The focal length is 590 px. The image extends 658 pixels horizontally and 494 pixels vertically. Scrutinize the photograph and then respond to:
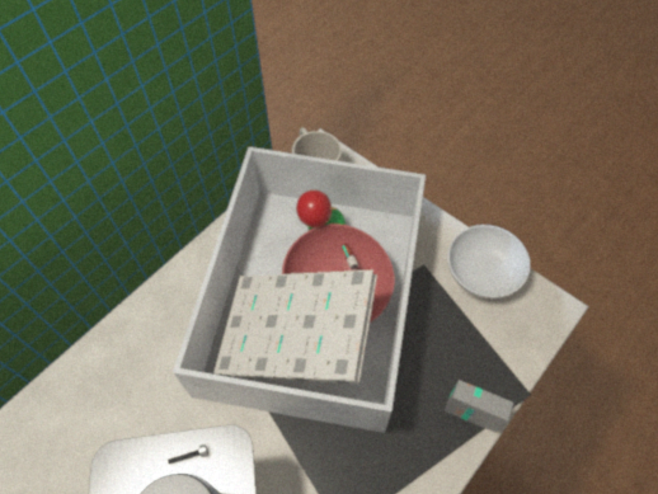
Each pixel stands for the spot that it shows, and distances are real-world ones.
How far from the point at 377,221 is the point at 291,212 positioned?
6.21 inches

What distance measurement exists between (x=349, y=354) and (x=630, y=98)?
219.8 centimetres

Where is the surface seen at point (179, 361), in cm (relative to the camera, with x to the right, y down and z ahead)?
(-20.4, 15.7, 81.5)

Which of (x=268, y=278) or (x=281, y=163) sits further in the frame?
(x=281, y=163)

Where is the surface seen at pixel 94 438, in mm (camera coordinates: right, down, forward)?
(-346, 284, 884)

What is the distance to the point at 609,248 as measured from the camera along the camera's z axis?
206.7 cm

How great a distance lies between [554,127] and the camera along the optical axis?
2.355m

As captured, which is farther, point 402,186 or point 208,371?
point 402,186

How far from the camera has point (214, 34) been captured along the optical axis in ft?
3.439

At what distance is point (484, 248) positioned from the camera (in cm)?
103.5

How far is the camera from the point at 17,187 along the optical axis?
91.0 centimetres

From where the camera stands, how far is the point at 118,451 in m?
0.692

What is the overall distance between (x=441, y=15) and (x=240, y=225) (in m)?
2.076

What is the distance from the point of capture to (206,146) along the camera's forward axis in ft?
3.983

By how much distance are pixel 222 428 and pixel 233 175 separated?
75.6cm

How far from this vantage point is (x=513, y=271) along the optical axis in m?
1.006
